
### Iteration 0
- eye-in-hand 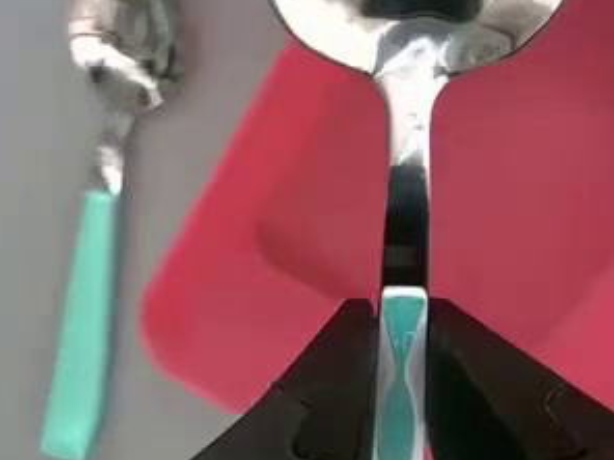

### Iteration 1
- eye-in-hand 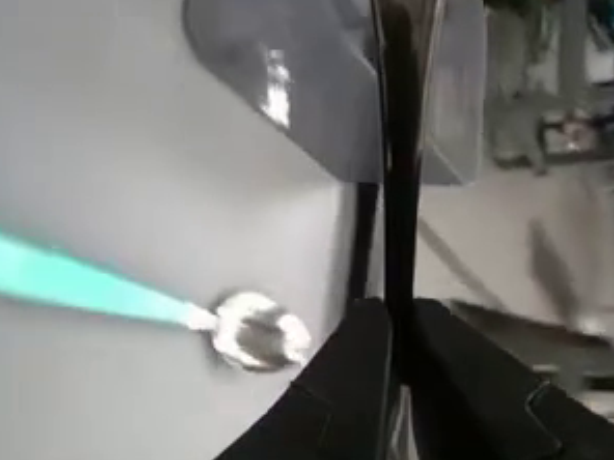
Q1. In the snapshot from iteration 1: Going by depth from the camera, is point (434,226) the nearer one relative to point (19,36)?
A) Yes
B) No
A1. B

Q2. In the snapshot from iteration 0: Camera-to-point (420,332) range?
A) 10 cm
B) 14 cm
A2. A

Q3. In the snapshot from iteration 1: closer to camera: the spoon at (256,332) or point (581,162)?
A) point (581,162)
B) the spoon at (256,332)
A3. B

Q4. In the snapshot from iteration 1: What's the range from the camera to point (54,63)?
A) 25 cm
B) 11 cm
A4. A

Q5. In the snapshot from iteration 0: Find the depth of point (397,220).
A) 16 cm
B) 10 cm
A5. B

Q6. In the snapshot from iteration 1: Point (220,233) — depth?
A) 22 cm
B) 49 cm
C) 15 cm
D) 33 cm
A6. D

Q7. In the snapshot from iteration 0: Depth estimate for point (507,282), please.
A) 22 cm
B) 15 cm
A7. A

